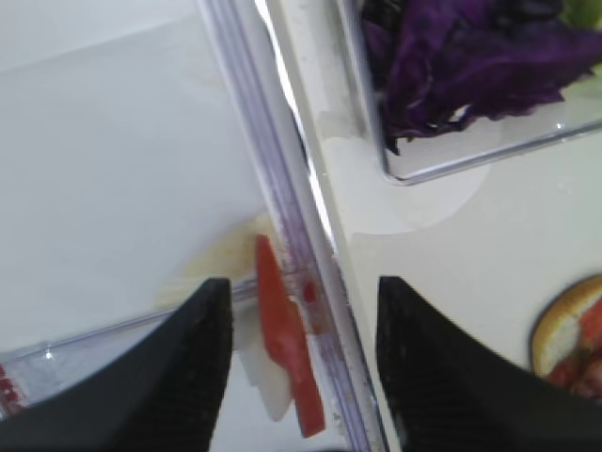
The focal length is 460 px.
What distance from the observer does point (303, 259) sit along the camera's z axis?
23.7 centimetres

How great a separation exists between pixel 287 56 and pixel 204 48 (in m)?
0.04

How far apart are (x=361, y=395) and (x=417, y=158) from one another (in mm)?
142

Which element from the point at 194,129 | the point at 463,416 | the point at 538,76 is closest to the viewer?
the point at 463,416

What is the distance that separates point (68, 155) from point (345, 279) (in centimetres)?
14.3

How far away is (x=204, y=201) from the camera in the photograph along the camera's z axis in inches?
8.69

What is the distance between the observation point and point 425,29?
0.17 m

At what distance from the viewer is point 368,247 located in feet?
0.78

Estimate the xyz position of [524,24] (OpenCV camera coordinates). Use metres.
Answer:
(0.085, -0.069, 0.178)

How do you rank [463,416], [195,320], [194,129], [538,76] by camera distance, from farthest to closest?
[194,129] > [538,76] > [195,320] > [463,416]

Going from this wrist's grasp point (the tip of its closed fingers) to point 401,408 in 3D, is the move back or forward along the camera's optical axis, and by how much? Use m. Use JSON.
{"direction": "back", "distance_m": 0.022}

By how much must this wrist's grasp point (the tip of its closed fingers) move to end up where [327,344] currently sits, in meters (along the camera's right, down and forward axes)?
(0.013, 0.049, 0.134)

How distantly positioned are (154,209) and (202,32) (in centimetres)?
8.3

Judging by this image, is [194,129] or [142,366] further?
[194,129]

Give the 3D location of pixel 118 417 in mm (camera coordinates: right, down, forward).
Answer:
(-23, 27, 59)

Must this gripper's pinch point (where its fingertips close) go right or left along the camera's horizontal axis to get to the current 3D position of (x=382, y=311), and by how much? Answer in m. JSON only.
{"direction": "right", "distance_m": 0.018}

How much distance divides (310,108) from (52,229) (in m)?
0.13

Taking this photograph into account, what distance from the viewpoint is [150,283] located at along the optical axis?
0.23 meters

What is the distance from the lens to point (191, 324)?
3.57 inches

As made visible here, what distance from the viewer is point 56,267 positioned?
0.22 m

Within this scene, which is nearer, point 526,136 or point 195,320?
point 195,320

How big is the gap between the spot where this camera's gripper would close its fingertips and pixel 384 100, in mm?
100

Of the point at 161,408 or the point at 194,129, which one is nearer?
the point at 161,408

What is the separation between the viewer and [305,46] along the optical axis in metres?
0.20

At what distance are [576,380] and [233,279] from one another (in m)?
0.19

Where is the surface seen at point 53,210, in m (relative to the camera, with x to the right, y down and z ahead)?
(-0.114, 0.003, 0.214)

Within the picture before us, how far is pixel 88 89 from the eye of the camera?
7.82 inches
